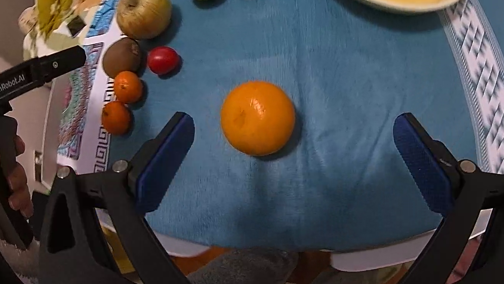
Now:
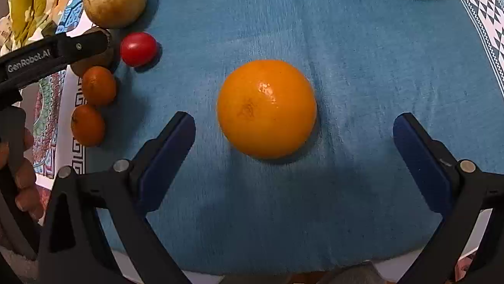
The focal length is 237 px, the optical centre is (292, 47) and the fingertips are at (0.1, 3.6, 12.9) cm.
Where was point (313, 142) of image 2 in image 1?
[292, 146]
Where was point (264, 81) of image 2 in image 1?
[255, 98]
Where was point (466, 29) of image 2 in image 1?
[445, 62]
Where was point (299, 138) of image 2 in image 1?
[278, 143]
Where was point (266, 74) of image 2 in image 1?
[257, 92]
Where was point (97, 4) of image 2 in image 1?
[128, 20]
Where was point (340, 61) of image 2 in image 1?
[322, 85]
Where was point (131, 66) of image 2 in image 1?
[155, 73]
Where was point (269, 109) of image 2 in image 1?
[257, 119]
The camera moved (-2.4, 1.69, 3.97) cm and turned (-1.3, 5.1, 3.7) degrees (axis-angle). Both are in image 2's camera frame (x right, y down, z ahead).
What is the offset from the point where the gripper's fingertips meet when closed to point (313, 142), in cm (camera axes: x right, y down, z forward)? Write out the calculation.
Match in image 1: (292, 146)
Lens distortion: small
Without the rotation = (292, 146) rotated by (1.3, -5.1, -3.7) degrees = (277, 140)
Shift in x = 277 − 313 = -36 px
Pixels from centre = 277 − 292 = -15 px
Depth = (focal length × move right − pixels from centre × move ahead) ÷ shift = (237 × (-2.4) − (-15) × 3.97) ÷ (-36) = (-568.8 − (-59.55)) ÷ (-36) = -509.25 ÷ (-36) = 14.1 cm
Right of the camera ≈ 1.3 cm
Down from the camera ≈ 5.9 cm
From the fingertips = (right, down, depth) − fingertips = (1.3, 5.9, 14.1) − (0.1, 3.6, 12.9) = (1.2, 2.3, 1.2) cm
Would closing now pinch that exact spot? no
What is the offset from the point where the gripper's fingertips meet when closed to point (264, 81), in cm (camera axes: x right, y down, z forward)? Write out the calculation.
Match in image 1: (255, 98)
Lens distortion: small
Without the rotation = (255, 98) rotated by (1.3, -5.1, -3.7) degrees = (237, 96)
Shift in x = 237 − 264 = -27 px
Pixels from centre = 237 − 292 = -55 px
Depth = (focal length × move right − pixels from centre × move ahead) ÷ shift = (237 × (-2.4) − (-55) × 3.97) ÷ (-27) = (-568.8 − (-218.35)) ÷ (-27) = -350.45 ÷ (-27) = 13.0 cm
Right of the camera = (x − centre x) × depth ÷ focal length = (264 − 292) × 13.0 ÷ 237 = -1.5 cm
Down from the camera = (y − centre y) × depth ÷ focal length = (81 − 47) × 13.0 ÷ 237 = 1.9 cm
From the fingertips = (right, down, depth) − fingertips = (-1.5, 1.9, 13.0) − (0.1, 3.6, 12.9) = (-1.6, -1.7, 0.1) cm
Would closing now pinch that exact spot? maybe
